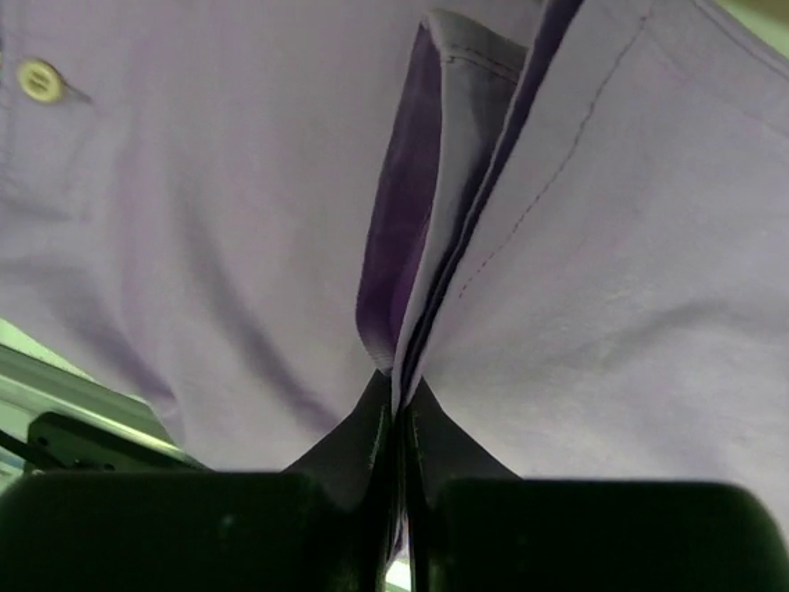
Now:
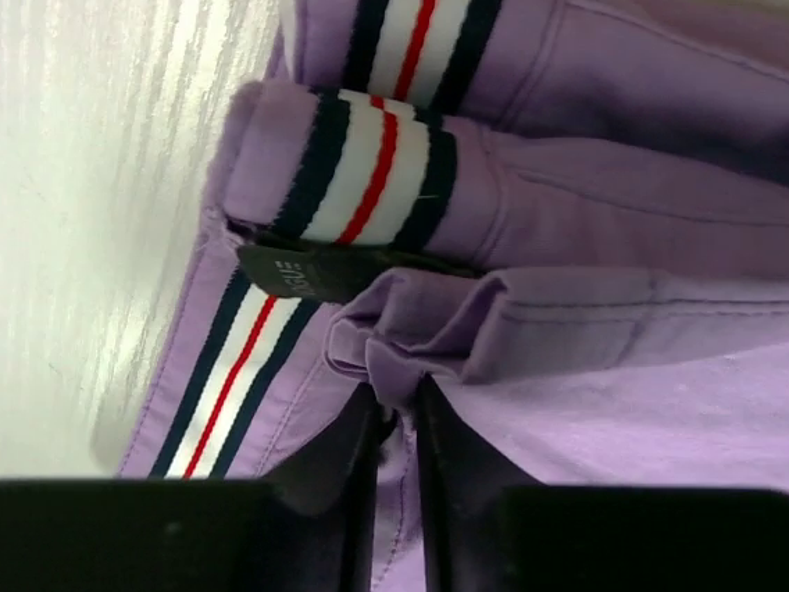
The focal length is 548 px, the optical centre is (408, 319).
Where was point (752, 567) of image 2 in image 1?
on the gripper
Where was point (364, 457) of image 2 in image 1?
on the gripper
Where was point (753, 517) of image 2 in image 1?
on the gripper
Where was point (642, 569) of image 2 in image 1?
on the gripper
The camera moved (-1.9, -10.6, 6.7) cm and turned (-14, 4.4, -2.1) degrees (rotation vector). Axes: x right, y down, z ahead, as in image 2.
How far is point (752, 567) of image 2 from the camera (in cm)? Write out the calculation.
Same point in image 1: it moves with the camera, so can't triangulate
Depth by eye ~ 3.1 cm
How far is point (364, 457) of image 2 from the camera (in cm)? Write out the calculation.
Same point in image 1: it moves with the camera, so can't triangulate
Depth by eye ~ 9.2 cm
